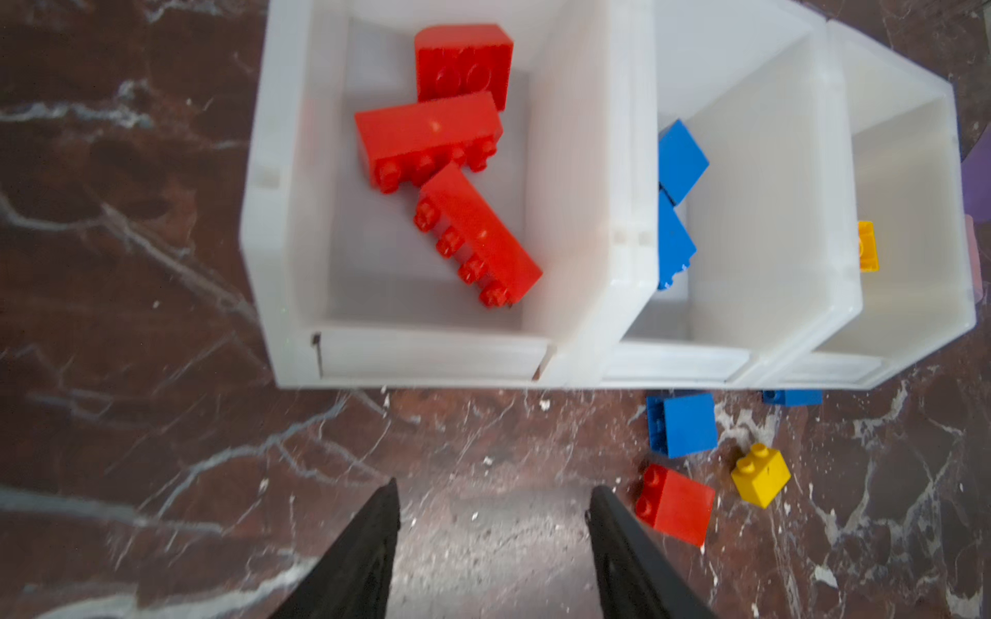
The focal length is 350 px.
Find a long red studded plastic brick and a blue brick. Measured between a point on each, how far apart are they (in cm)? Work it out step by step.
Long red studded plastic brick: at (456, 213), depth ≈ 15.4 cm
Blue brick: at (800, 398), depth ≈ 24.1 cm
Gap across the image ≈ 24.9 cm
Depth gap = 24.1 - 15.4 = 8.7 cm
Distance = sqrt(gap across the image^2 + depth gap^2) = sqrt(24.9^2 + 8.7^2) = 26.4 cm
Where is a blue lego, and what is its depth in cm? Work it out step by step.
Pixel: (679, 418)
Opposite edges: (648, 428), (715, 422)
Size in pixels = sqrt((715 - 648)^2 + (428 - 422)^2) = 67 px
True size ≈ 4.0 cm
Depth = focal length * true size / size in pixels = 350 * 4.0 / 67 = 20.9 cm
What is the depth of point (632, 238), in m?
0.127
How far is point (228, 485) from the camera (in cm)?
14.8
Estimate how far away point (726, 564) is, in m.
0.228
